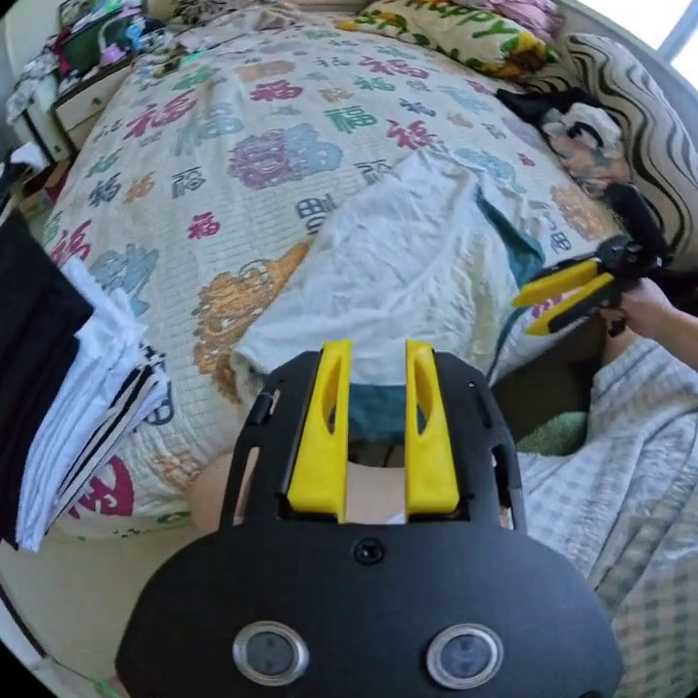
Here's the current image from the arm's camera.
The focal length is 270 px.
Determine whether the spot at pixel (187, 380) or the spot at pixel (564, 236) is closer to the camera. The spot at pixel (187, 380).
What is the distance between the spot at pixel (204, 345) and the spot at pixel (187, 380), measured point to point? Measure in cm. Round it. 4 cm.
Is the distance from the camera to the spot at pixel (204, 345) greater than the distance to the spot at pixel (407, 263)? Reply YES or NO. NO.
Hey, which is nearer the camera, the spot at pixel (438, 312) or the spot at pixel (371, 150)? The spot at pixel (438, 312).
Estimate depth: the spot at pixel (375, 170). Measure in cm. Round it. 38 cm.
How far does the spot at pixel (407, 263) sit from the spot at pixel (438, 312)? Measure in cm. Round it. 7 cm.
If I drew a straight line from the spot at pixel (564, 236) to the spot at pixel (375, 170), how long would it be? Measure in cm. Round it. 37 cm.
